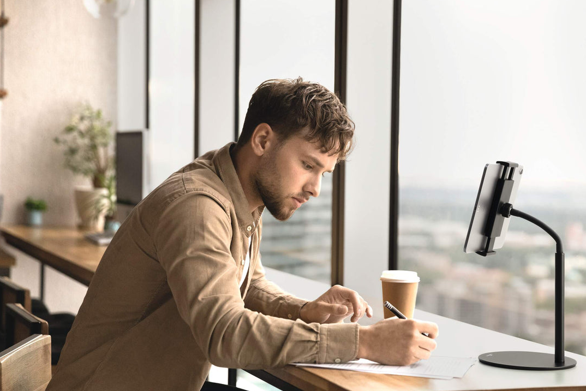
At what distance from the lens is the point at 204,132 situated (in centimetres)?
411

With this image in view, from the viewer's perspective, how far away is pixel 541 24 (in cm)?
212

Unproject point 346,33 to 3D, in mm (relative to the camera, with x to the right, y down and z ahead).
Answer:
(208, -631, 2727)

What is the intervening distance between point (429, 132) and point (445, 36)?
0.34 meters

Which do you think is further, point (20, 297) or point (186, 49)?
point (186, 49)

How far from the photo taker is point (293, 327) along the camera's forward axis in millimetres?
1283

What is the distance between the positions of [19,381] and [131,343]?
0.22 metres

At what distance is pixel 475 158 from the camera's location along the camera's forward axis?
2341mm

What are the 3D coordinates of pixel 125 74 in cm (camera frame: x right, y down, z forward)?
(-123, -89, 517)

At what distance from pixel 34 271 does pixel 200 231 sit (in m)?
3.97

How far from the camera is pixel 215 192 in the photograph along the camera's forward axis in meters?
1.43

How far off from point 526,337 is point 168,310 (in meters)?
1.23

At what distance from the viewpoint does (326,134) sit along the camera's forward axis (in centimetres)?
152

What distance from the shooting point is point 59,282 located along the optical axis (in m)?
4.99

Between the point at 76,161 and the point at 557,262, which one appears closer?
the point at 557,262

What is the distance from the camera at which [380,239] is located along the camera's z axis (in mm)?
2702

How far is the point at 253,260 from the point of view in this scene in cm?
170

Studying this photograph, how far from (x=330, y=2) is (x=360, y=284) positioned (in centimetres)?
122

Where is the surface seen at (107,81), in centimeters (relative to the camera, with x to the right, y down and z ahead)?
(-135, -83, 513)

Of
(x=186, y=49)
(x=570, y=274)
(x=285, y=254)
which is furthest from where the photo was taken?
(x=186, y=49)

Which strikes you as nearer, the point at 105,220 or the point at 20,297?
the point at 20,297

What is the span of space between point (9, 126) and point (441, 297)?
11.5 feet

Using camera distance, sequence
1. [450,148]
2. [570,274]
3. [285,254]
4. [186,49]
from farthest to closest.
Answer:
[186,49] > [285,254] > [450,148] > [570,274]
